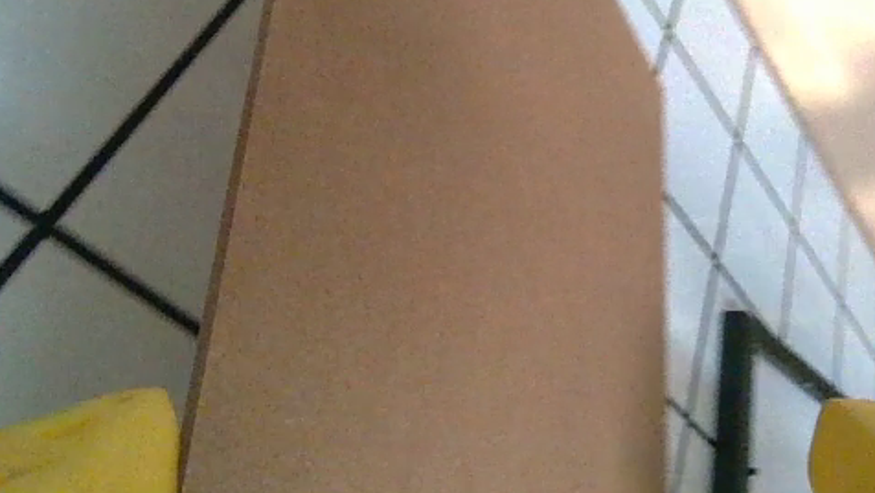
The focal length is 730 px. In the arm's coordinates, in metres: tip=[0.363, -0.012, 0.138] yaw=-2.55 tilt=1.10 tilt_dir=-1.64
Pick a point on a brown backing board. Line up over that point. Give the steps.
Brown backing board: at (423, 422)
Spot straight below the gripper: (304, 427)
Error right in the image ≈ 0.038 m
Error up in the image ≈ 0.001 m
Image right, in the arm's axes = (cos(yaw), sin(yaw)) = (cos(-2.55), sin(-2.55)) = (-0.830, -0.558)
Image up, in the arm's axes = (-sin(yaw), cos(yaw)) = (0.558, -0.830)
Move = error right × image right + error up × image up = 0.038 × (-0.830, -0.558) + 0.001 × (0.558, -0.830) = (-0.031, -0.022) m
Target = tip + move = (0.363, -0.012) + (-0.031, -0.022) = (0.332, -0.034) m
Distance to move = √((-0.031)² + (-0.022)²) = 0.038 m
Lined up to begin with (within 0.02 m)? 0.038 ≥ 0.02, so no
